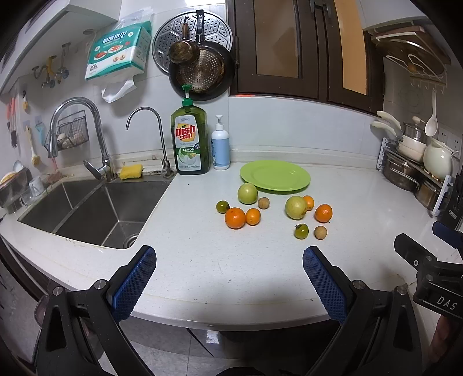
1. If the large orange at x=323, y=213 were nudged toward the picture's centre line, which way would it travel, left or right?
Left
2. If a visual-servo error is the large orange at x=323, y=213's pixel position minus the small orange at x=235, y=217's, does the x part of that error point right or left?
Right
